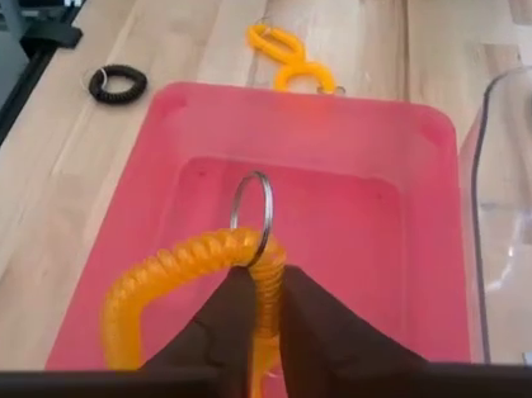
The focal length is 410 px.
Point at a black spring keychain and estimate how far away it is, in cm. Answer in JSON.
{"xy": [107, 98], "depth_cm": 35.8}
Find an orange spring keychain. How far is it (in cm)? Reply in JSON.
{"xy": [231, 246], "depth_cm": 10.0}
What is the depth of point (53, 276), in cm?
28.1
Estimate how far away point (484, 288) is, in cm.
25.2
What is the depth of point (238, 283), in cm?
9.3
